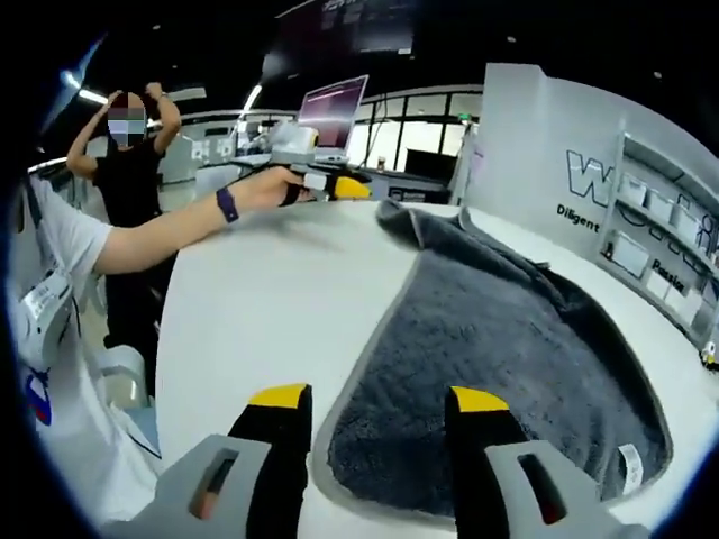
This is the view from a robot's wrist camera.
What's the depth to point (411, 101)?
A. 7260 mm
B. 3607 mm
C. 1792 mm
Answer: B. 3607 mm
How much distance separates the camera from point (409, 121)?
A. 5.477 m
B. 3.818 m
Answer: B. 3.818 m
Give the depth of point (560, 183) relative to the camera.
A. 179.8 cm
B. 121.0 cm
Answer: A. 179.8 cm
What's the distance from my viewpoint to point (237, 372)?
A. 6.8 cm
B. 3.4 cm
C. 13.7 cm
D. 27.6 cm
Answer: C. 13.7 cm
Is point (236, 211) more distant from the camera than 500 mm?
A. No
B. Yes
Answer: A. No
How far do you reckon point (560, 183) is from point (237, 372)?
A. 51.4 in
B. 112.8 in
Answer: B. 112.8 in
